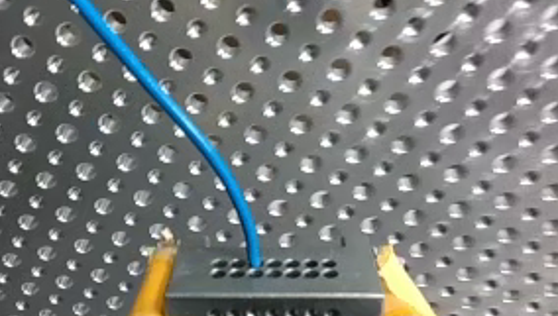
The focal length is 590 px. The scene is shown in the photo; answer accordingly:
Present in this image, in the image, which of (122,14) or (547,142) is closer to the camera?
(122,14)

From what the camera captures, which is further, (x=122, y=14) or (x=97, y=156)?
(x=97, y=156)

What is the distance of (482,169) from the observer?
262mm

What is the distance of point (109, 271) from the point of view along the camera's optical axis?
0.300m

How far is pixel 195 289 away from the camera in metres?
0.111

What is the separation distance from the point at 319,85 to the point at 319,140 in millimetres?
25

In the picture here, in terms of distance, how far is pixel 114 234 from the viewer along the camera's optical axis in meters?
0.288

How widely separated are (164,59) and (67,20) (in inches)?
1.54

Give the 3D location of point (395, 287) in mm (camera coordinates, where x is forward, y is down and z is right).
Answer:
(118, 26, 23)

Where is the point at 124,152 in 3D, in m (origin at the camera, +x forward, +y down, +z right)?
(0.262, -0.003, -0.069)

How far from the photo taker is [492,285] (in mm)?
299

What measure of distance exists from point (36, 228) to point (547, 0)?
0.244 m

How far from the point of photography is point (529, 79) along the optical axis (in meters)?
0.240

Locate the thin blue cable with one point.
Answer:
(138, 71)

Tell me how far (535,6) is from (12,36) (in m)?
0.200

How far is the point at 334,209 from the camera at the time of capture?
27.5cm

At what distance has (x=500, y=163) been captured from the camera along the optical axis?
262 millimetres

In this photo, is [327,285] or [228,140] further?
[228,140]
